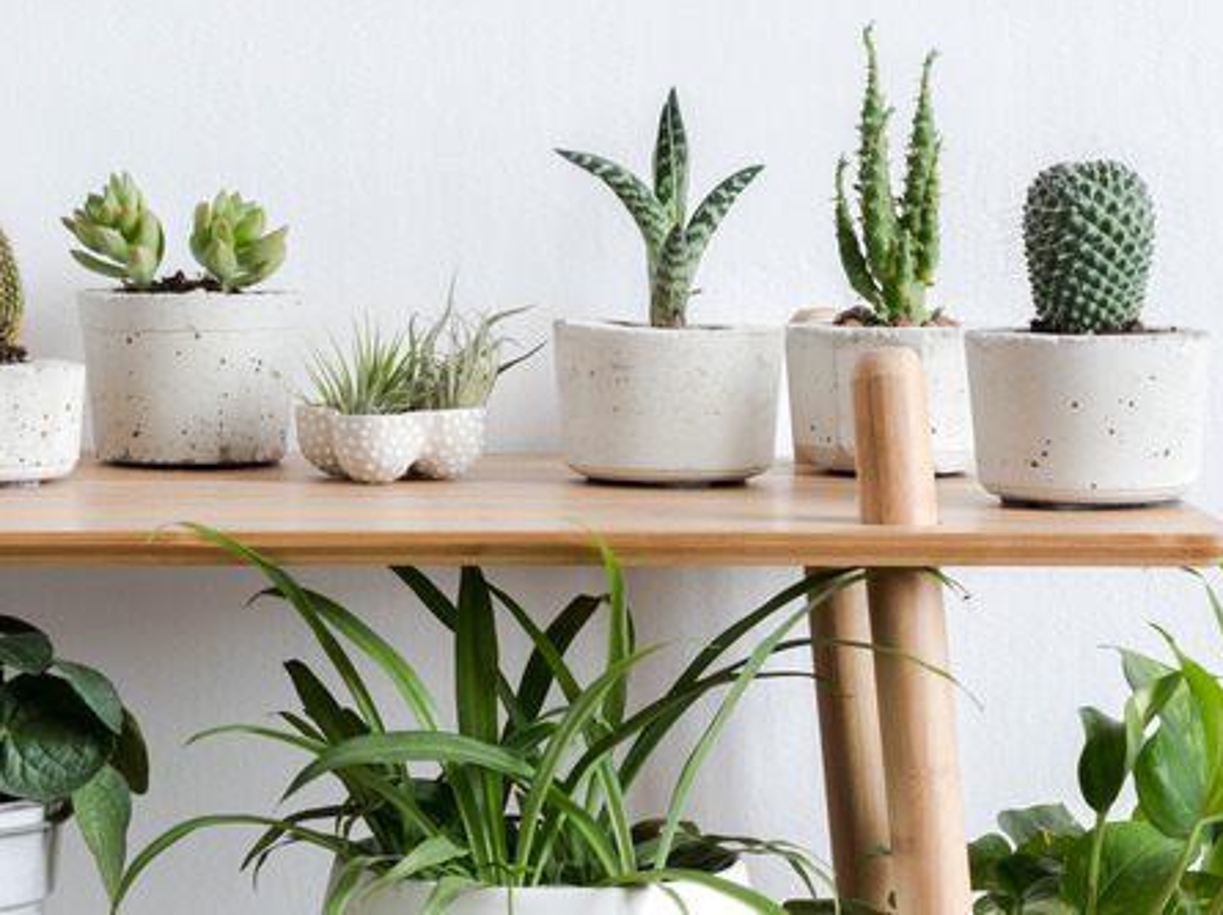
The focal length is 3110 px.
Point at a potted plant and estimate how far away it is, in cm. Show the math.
Position in the image: (883, 289)
Edges: (850, 471), (872, 26)
Span in pixels = sqrt((872 - 850)**2 + (471 - 26)**2) = 446 px
Actual span ~ 22.5 cm
Distance = focal length * actual span / span in pixels = 3110 * 22.5 / 446 = 156.9 cm
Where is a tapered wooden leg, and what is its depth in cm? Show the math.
Position in the image: (850, 748)
Edges: (825, 570), (869, 905)
Span in pixels = sqrt((869 - 825)**2 + (905 - 570)**2) = 338 px
Actual span ~ 17.6 cm
Distance = focal length * actual span / span in pixels = 3110 * 17.6 / 338 = 161.9 cm
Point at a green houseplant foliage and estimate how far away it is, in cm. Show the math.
Position in the image: (891, 215)
Edges: (872, 26), (891, 325)
Span in pixels = sqrt((891 - 872)**2 + (325 - 26)**2) = 300 px
Actual span ~ 15.1 cm
Distance = focal length * actual span / span in pixels = 3110 * 15.1 / 300 = 156.5 cm
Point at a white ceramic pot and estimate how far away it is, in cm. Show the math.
Position in the image: (1089, 416)
Edges: (977, 413), (1205, 416)
Span in pixels = sqrt((1205 - 977)**2 + (416 - 413)**2) = 228 px
Actual span ~ 10.6 cm
Distance = focal length * actual span / span in pixels = 3110 * 10.6 / 228 = 144.6 cm
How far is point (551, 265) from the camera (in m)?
1.720
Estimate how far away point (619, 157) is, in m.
1.718
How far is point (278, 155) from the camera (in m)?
1.718
